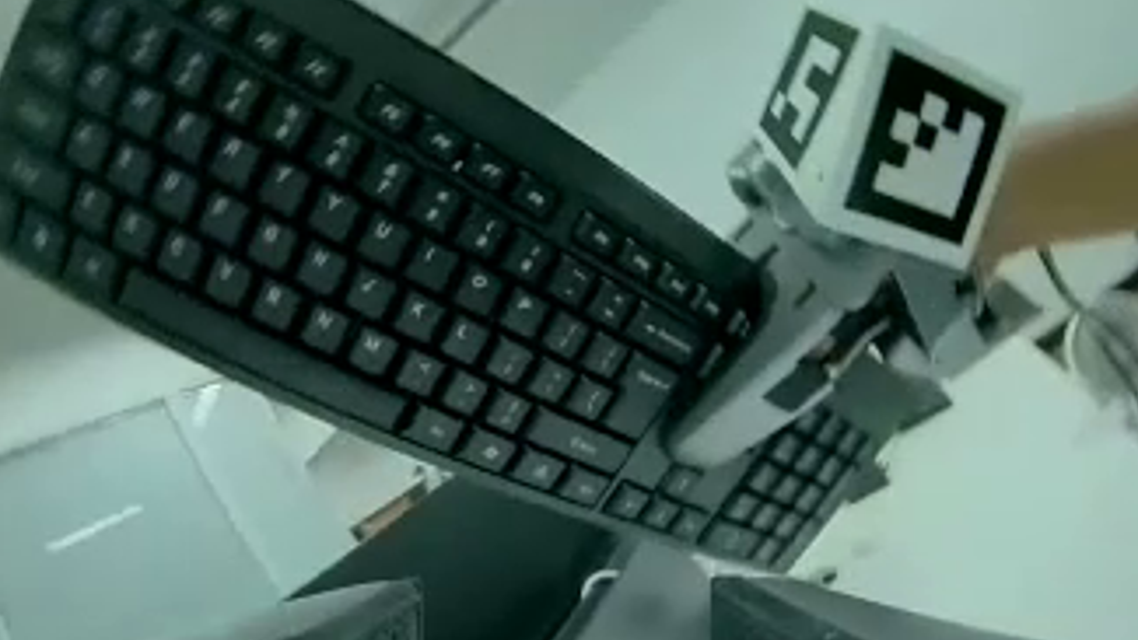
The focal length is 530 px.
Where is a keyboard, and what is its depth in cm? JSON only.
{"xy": [239, 166], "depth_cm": 14.5}
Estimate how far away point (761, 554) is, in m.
0.27
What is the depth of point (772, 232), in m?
0.21
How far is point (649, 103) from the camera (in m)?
2.61
